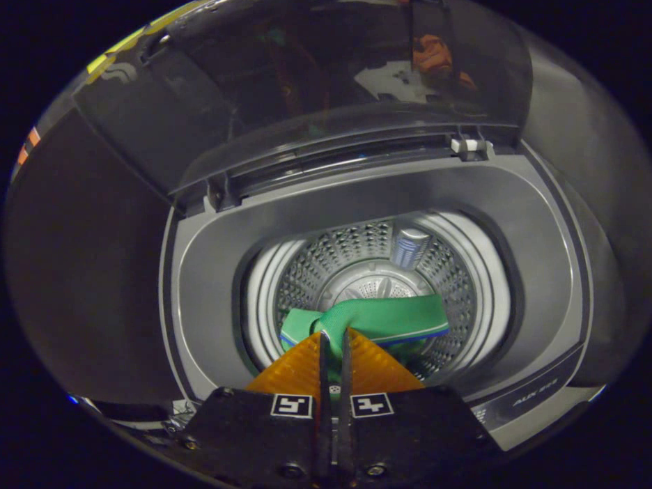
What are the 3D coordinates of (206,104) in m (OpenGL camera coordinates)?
(-0.093, 0.121, -0.117)

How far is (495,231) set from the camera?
17.8 centimetres

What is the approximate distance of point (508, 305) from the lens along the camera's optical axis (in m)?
0.154

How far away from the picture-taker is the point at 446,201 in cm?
19.7

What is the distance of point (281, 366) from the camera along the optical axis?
99 millimetres

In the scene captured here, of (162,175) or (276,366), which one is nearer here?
(276,366)

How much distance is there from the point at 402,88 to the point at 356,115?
0.154 ft

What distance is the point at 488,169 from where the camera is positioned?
5.71 inches

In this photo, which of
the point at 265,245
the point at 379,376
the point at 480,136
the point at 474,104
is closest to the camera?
the point at 379,376

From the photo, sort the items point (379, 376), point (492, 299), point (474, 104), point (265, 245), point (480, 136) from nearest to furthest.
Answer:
point (379, 376) → point (474, 104) → point (480, 136) → point (492, 299) → point (265, 245)

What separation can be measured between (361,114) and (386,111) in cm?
2.1

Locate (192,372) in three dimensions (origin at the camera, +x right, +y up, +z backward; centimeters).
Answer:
(-12.4, -13.3, -14.3)

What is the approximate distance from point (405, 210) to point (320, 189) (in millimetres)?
88

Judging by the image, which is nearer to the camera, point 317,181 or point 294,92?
point 294,92

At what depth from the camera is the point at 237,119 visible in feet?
0.459

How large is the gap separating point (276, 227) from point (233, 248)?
0.055m

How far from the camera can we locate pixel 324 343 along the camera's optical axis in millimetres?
128

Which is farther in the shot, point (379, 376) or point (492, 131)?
point (492, 131)

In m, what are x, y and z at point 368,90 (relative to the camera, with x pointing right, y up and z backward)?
(0.030, 0.132, -0.125)

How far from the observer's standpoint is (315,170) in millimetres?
188

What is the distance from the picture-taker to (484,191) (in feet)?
0.547

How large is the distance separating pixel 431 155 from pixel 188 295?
0.270 metres

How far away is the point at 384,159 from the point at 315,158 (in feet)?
0.199
